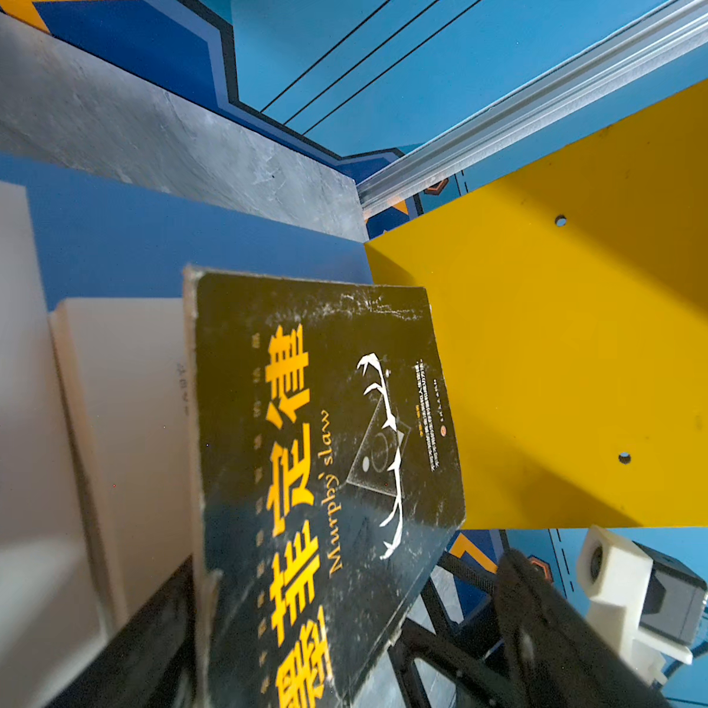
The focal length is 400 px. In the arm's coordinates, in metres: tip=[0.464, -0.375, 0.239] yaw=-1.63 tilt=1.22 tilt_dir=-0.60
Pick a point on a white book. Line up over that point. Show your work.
White book: at (118, 340)
Where the gripper would land: (304, 577)
Offset right in the picture ≈ -0.047 m
Offset up in the picture ≈ 0.052 m
Picture right, in the arm's axes = (cos(yaw), sin(yaw)) = (cos(-1.63), sin(-1.63)) = (-0.059, -0.998)
Picture up, in the arm's axes = (-sin(yaw), cos(yaw)) = (0.998, -0.059)
Move = offset right * picture right + offset up * picture up = -0.047 * (-0.059, -0.998) + 0.052 * (0.998, -0.059) = (0.055, 0.044) m
Target = tip + move = (0.464, -0.375) + (0.055, 0.044) = (0.519, -0.331) m
Length of the move = sqrt(0.055^2 + 0.044^2) = 0.070 m
Lined up to begin with (within 0.02 m)? 0.070 >= 0.02, so no
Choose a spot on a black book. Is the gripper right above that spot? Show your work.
Black book: at (330, 514)
Where the gripper would land: (304, 577)
Offset right in the picture ≈ 0.012 m
Offset up in the picture ≈ 0.015 m
Picture right, in the arm's axes = (cos(yaw), sin(yaw)) = (cos(-1.63), sin(-1.63)) = (-0.059, -0.998)
Picture up, in the arm's axes = (-sin(yaw), cos(yaw)) = (0.998, -0.059)
Move = offset right * picture right + offset up * picture up = 0.012 * (-0.059, -0.998) + 0.015 * (0.998, -0.059) = (0.014, -0.013) m
Target = tip + move = (0.464, -0.375) + (0.014, -0.013) = (0.478, -0.388) m
Length of the move = sqrt(0.014^2 + (-0.013)^2) = 0.019 m
Lined up (within 0.02 m)? 0.019 < 0.02, so yes
